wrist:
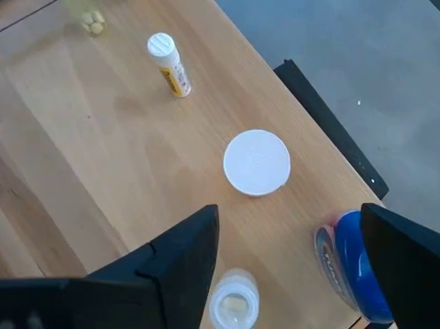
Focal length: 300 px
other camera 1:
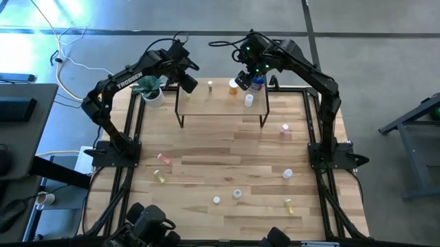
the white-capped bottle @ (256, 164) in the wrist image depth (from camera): 20 cm.
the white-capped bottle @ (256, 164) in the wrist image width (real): 5 cm.
